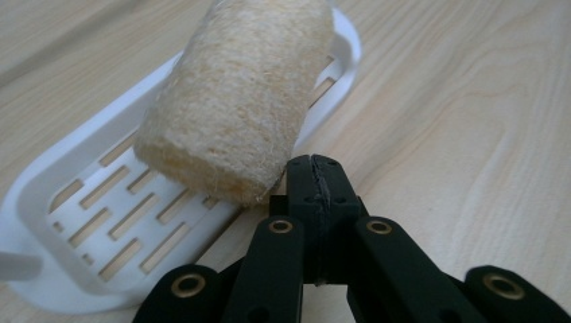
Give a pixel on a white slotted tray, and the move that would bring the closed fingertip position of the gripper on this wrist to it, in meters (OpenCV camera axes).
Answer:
(345, 41), offset (0.019, -0.065, 0.024)

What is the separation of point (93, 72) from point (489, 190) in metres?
0.193

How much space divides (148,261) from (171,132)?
2.25 inches

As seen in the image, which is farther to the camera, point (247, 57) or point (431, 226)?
point (431, 226)

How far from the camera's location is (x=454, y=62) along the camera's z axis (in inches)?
6.18

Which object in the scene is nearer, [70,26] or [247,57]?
[247,57]

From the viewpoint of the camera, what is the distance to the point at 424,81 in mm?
151

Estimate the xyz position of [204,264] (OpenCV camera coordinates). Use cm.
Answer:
(-3.1, 3.9, 11.0)

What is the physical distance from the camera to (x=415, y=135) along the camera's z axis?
0.138 m

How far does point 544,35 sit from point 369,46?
107 mm

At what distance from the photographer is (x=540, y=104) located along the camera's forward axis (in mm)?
150

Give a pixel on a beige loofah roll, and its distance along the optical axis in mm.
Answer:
(236,101), 86 mm

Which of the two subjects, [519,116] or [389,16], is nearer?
[519,116]

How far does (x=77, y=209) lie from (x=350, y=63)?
0.132 metres

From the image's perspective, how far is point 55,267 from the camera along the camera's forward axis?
0.093 meters

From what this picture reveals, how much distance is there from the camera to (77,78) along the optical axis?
0.139m

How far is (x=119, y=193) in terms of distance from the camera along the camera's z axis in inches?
4.60

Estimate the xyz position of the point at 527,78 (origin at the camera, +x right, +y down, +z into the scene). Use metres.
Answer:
(0.130, -0.045, 0.156)

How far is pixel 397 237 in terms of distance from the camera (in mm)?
66
